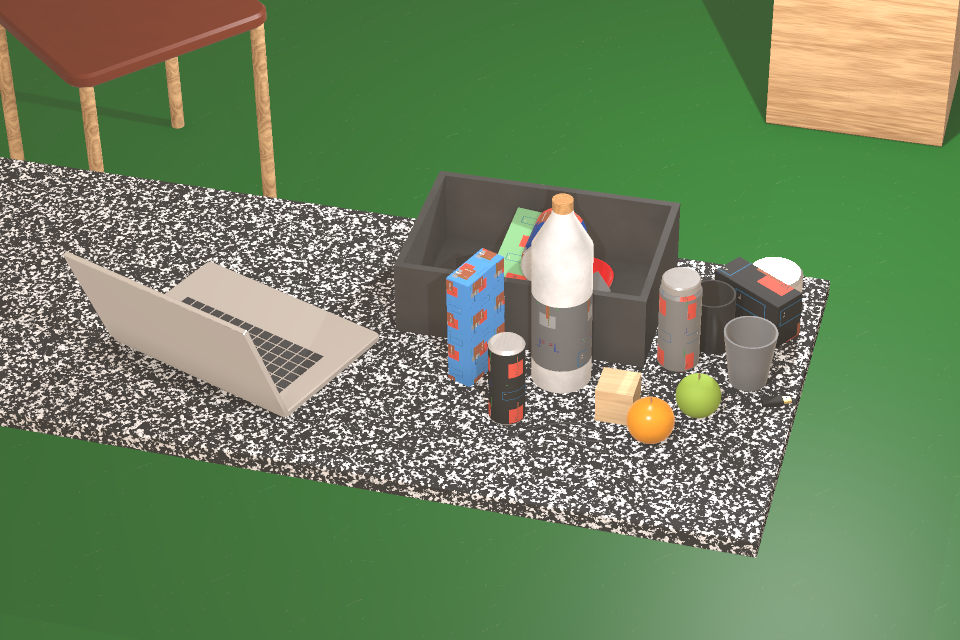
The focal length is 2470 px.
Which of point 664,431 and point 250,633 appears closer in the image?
point 664,431

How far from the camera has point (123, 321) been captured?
142.35 inches

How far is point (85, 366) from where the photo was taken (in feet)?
11.987

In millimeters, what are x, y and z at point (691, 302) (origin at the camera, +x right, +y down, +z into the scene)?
(304, -25, 3544)

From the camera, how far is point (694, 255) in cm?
495.3

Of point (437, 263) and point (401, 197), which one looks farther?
point (401, 197)

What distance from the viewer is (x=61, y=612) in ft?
13.630

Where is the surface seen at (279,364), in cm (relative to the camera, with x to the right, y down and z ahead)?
(-29.5, 6.5, 363.1)

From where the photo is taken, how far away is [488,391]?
3.519 m

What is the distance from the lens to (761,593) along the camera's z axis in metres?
4.170

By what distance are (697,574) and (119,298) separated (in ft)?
3.944

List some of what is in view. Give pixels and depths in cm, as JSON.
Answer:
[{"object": "mug", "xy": [715, 314], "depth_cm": 361.3}, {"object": "can", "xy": [506, 378], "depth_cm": 347.5}]

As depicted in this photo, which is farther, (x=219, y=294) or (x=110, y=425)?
(x=219, y=294)

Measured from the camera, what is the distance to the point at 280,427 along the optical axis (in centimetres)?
353.5

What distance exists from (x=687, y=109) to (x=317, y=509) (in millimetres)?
1499

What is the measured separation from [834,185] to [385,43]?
112.6 centimetres

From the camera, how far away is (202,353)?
11.592 feet

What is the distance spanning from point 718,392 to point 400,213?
1.679 meters
